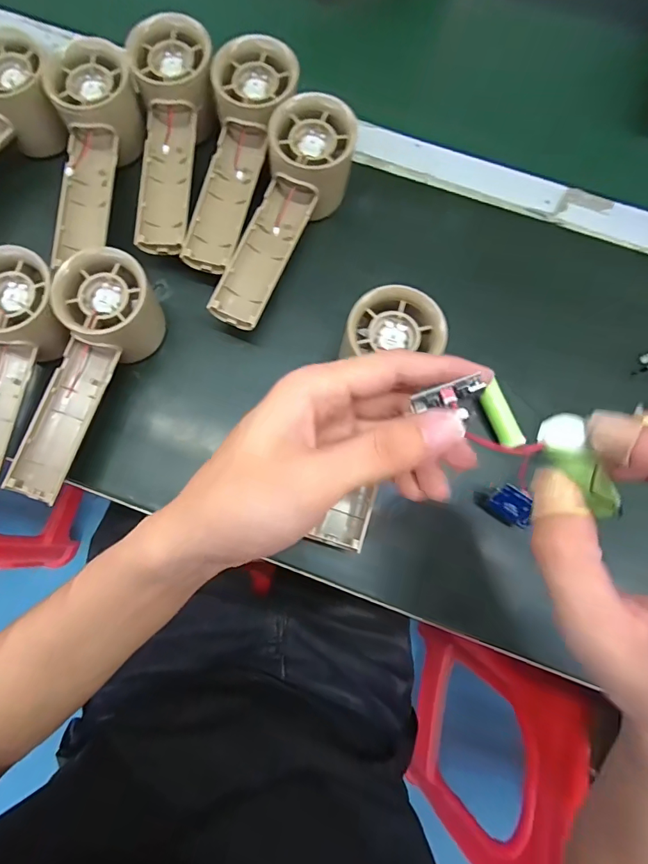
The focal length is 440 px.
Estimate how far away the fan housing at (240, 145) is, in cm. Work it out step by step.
Edges: (262, 35), (214, 274)
Actual size ≈ 17.0 cm
Size in pixels = √((262 − 214)² + (274 − 35)²) = 244 px
Depth = focal length × actual size / size in pixels = 440 × 17.0 / 244 = 30.7 cm
